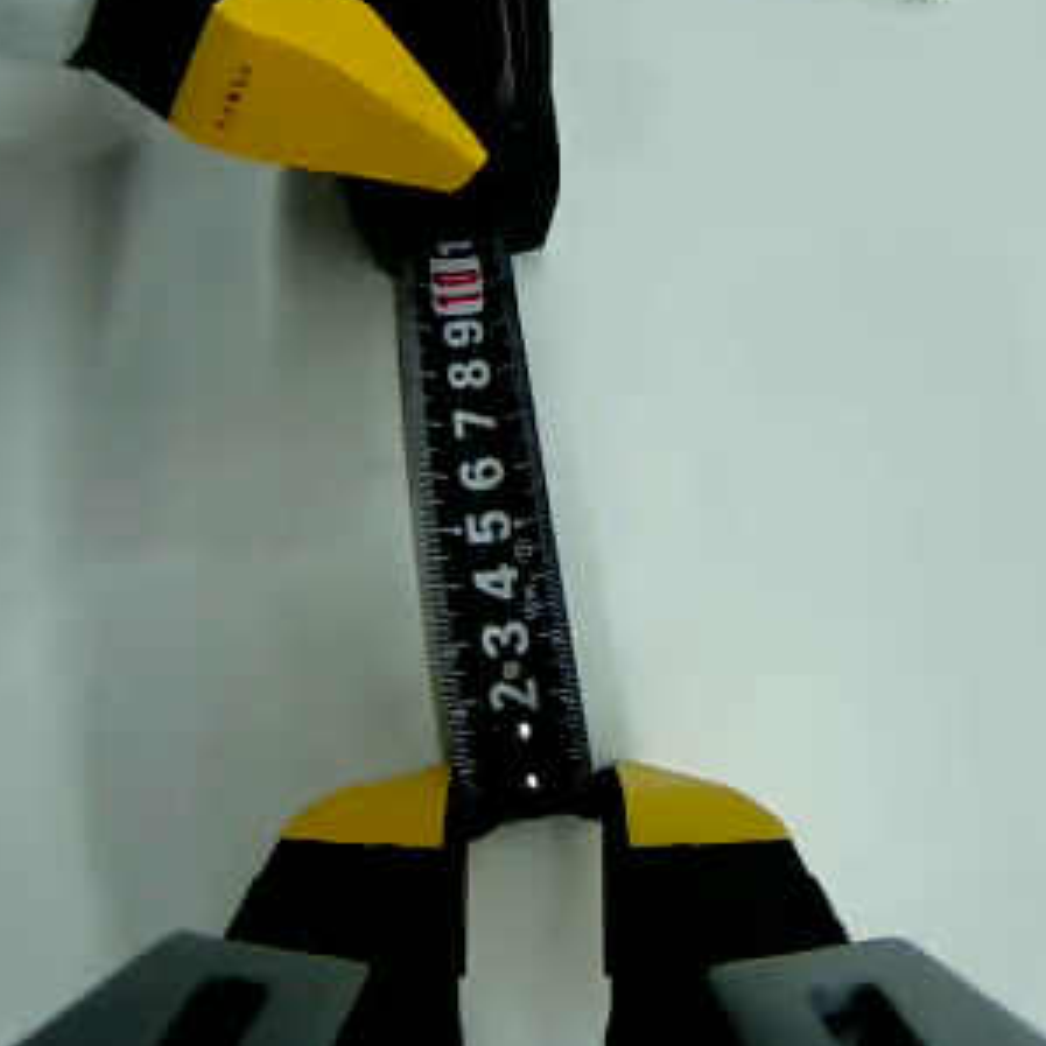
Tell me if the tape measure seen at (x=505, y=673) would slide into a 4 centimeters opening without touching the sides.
yes
